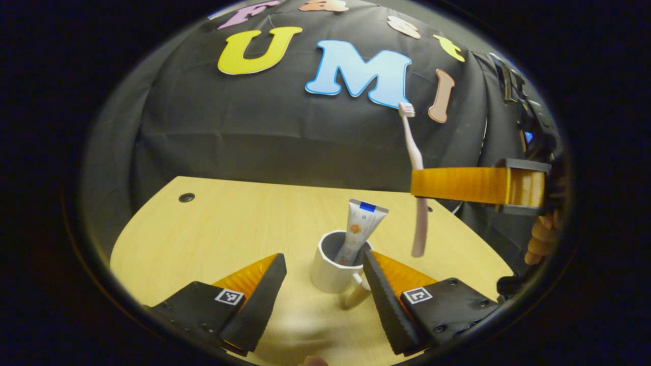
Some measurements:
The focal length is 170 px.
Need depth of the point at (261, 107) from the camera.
Approx. 483 millimeters.
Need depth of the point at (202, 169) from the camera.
Approx. 563 millimeters.
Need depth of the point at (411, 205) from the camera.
Approx. 633 millimeters.
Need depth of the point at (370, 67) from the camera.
Approx. 434 millimeters.
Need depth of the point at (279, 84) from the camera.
Approx. 448 millimeters.
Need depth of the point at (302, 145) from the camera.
Approx. 578 millimeters.
